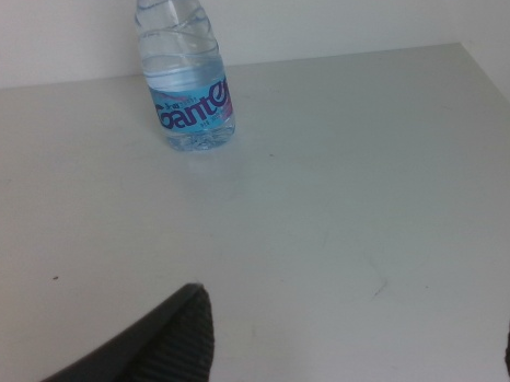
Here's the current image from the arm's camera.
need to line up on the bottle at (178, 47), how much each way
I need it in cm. 13.5 centimeters to the left, then 3.9 centimeters up
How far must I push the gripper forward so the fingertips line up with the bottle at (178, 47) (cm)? About 31.8 centimeters
